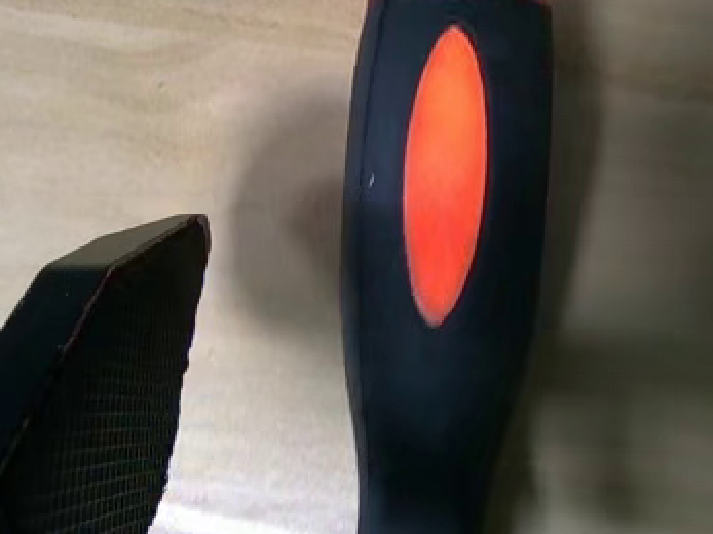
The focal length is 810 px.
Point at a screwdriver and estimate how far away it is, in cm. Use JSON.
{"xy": [442, 268], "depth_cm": 9.3}
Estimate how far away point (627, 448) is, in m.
0.107
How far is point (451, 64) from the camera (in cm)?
9.5
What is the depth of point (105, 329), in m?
0.072
